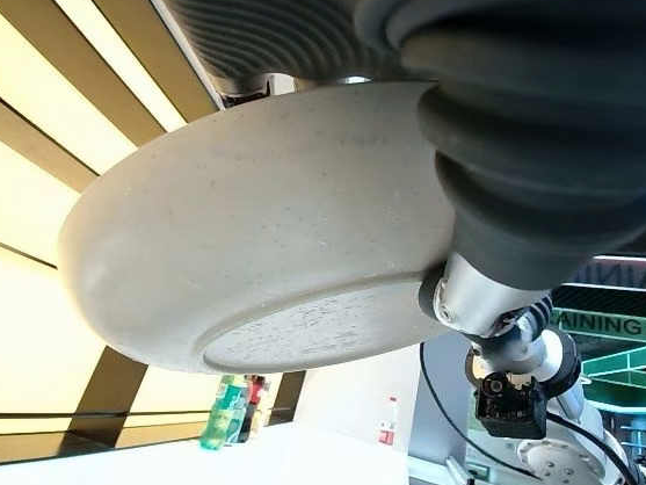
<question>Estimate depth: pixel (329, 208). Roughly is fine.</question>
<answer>10 cm</answer>
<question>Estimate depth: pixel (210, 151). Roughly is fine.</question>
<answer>10 cm</answer>
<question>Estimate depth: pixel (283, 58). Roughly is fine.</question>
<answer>9 cm</answer>
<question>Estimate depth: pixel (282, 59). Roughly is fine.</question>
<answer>9 cm</answer>
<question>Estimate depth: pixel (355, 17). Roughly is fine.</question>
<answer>6 cm</answer>
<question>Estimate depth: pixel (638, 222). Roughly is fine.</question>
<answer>7 cm</answer>
